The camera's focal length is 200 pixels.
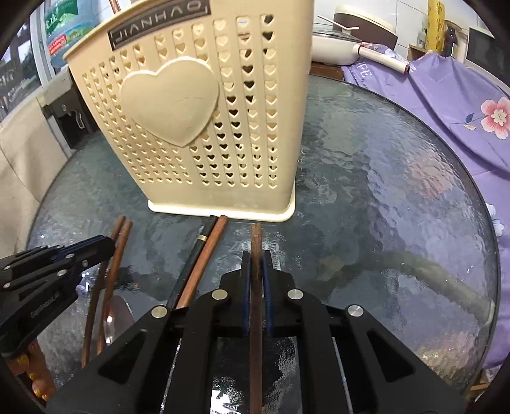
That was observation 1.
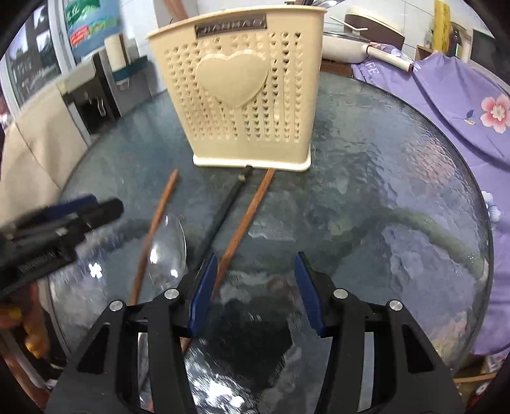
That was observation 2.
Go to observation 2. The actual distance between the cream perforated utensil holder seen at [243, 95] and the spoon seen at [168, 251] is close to thirteen centimetres.
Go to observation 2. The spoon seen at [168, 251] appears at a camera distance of thirteen centimetres.
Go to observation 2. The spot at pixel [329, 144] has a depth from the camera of twenty-three centimetres.
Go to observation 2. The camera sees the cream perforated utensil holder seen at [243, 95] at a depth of fourteen centimetres.
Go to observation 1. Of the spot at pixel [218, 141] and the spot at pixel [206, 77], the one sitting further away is the spot at pixel [218, 141].
